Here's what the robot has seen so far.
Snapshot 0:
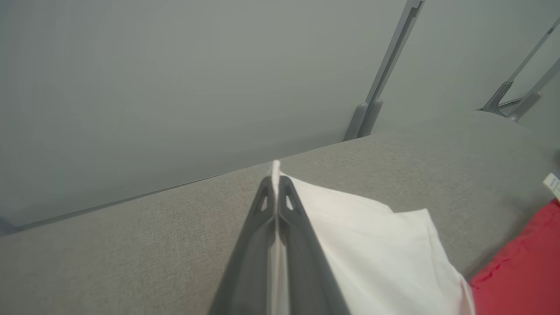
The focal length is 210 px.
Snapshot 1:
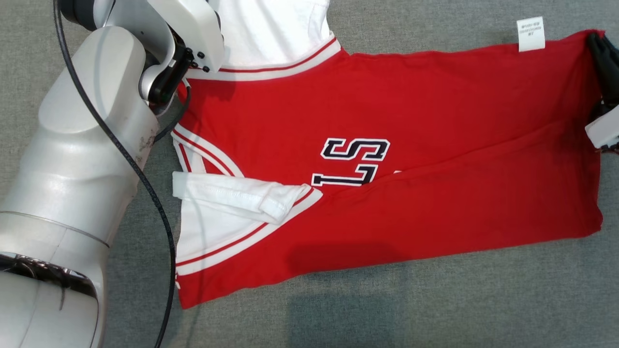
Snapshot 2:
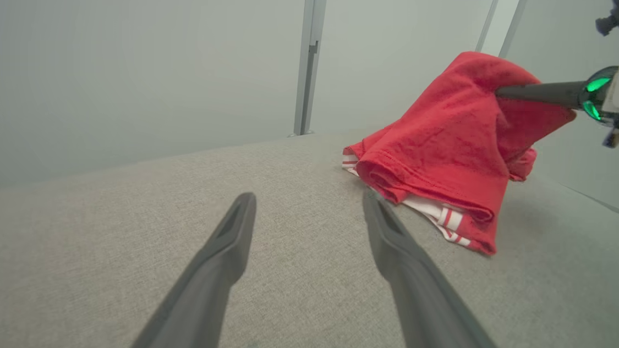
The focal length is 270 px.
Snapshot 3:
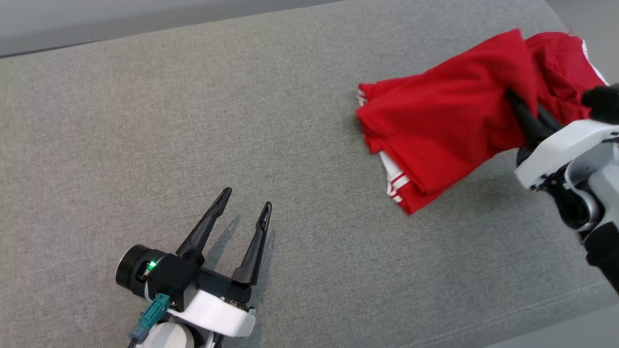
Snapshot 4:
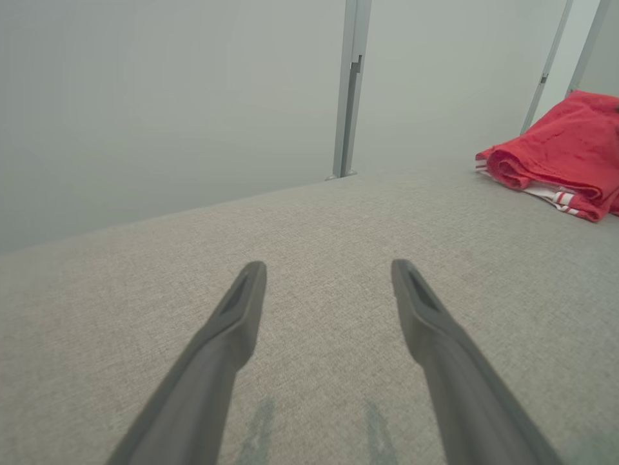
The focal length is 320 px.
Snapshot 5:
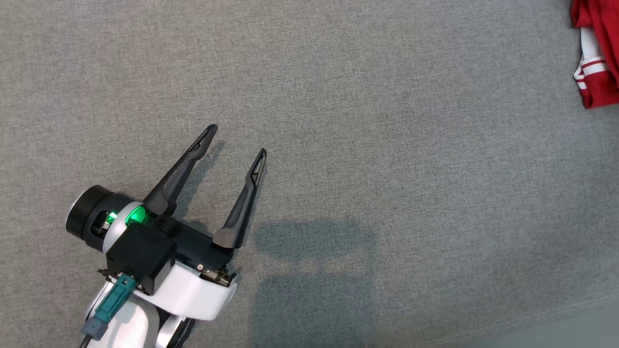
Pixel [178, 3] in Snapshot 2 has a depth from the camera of 536 mm.
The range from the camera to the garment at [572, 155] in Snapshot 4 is 384 mm.
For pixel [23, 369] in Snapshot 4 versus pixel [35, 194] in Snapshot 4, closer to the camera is pixel [23, 369] in Snapshot 4.
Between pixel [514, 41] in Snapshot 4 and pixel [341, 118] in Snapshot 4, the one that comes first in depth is pixel [341, 118] in Snapshot 4.
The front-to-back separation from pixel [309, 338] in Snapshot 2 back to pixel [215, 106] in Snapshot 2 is 521 mm.
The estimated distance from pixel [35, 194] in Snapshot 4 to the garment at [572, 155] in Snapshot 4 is 784 mm.
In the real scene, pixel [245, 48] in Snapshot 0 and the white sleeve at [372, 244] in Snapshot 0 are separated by 316 mm, point to point.
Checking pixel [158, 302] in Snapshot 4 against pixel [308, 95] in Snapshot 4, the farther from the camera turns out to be pixel [308, 95] in Snapshot 4.
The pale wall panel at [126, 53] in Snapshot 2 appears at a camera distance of 524 mm.
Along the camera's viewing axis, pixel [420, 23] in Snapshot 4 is 754 mm out.
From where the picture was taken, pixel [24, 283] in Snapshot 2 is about 164 mm away.
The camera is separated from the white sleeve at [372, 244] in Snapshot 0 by 198 mm.
